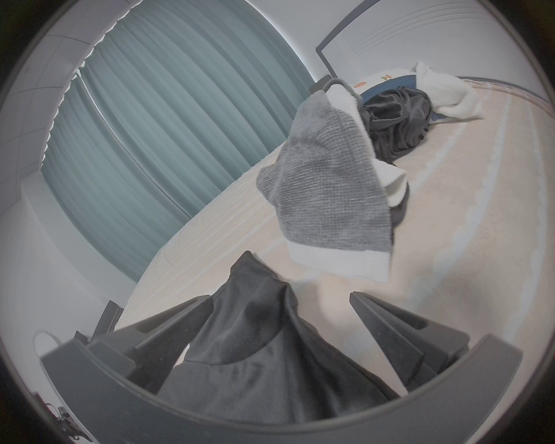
Q: Which has the larger depth value, pixel (190, 291) or pixel (242, 101)?
A. pixel (190, 291)
B. pixel (242, 101)
A: B.
Q: Work out how far pixel (174, 194) is from the camera's viewpoint.
A. 269.8 centimeters
B. 572.5 centimeters
C. 127.1 centimeters
D. 1214.8 centimeters
A: C.
Q: distance from camera to pixel (218, 190)?
A. 134.0 centimeters
B. 65.9 centimeters
A: A.
Q: Depth check: which is nearer the camera, pixel (215, 268) or pixel (392, 195)?
A. pixel (215, 268)
B. pixel (392, 195)
A: B.
